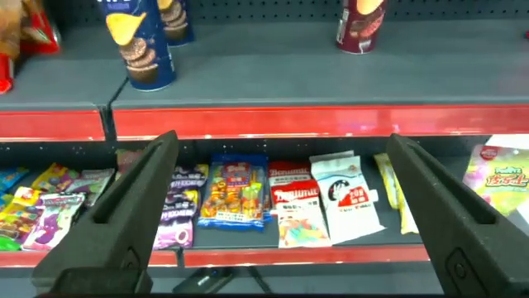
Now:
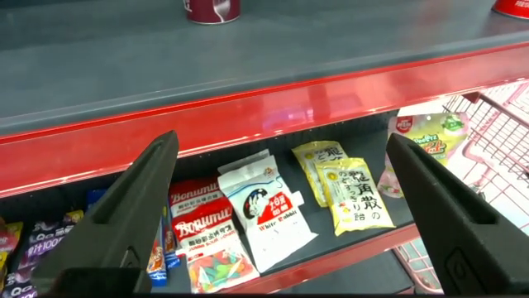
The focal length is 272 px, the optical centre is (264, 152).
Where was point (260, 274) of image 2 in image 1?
[333, 245]
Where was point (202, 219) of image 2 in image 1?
[295, 192]
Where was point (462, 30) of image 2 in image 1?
out of view
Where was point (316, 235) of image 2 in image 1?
[384, 228]
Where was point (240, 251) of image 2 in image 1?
[320, 223]
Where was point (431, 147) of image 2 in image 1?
[512, 179]
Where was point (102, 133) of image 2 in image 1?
[299, 115]
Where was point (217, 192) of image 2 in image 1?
[307, 175]
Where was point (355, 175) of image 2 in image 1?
hidden
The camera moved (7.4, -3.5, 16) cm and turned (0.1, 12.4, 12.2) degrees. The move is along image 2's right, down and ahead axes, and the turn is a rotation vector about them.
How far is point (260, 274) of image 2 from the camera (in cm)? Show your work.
Same point in image 1: (333, 245)
Lens distortion: small
Corrected for the turn = (333, 245) rotated by (-0.1, -12.4, -12.2) degrees = (290, 232)
Parallax in y = 232 - 274 = -42 px
Pixels from centre = 232 - 152 = 80 px
Depth = (focal length × move down - pixels from centre × move ahead) / parallax = (272 × (-3.5) - 80 × 16) / (-42) = (-952 - 1280) / (-42) = -2232 / (-42) = 53.1 cm
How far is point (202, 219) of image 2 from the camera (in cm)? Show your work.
Same point in image 1: (295, 192)
Lens distortion: small
Corrected for the turn = (295, 192) rotated by (-0.1, -12.4, -12.2) degrees = (244, 191)
Parallax in x = 244 - 202 = 42 px
Pixels from centre = 244 - 264 = -20 px
Depth = (focal length × move right - pixels from centre × move ahead) / parallax = (272 × 7.4 - (-20) × 16) / 42 = (2012.8 - (-320)) / 42 = 2332.8 / 42 = 55.5 cm
